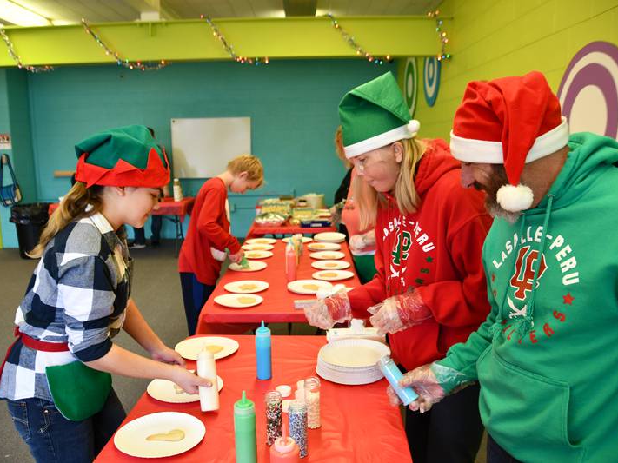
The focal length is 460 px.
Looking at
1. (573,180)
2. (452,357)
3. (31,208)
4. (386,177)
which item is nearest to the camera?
(573,180)

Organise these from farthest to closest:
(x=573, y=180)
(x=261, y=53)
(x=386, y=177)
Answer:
(x=261, y=53), (x=386, y=177), (x=573, y=180)

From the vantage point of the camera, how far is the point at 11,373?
1.40 metres

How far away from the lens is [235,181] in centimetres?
345

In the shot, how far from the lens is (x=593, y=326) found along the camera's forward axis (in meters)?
0.93

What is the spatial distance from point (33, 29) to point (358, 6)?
3991mm

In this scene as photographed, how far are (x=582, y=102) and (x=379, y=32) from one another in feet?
10.5

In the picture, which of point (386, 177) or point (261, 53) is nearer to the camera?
point (386, 177)

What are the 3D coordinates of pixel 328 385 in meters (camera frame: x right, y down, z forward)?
(0.07, 0.53, 1.59)

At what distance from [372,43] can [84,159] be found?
176 inches

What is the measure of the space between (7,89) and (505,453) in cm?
857

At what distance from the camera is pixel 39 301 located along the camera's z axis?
1354mm

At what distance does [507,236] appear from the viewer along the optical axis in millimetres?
1192

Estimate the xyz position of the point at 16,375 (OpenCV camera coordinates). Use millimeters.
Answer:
(-879, 434, 1394)

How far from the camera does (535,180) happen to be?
3.40 ft

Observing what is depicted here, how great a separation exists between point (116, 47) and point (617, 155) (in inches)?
221

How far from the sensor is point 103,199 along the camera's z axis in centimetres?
146

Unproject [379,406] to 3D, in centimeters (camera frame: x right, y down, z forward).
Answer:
(22, 55, 146)

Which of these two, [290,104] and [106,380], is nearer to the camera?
[106,380]

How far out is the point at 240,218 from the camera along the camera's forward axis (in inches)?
315

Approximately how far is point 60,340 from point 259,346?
24.2 inches

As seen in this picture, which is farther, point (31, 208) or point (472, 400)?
point (31, 208)

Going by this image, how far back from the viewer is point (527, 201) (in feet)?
3.22
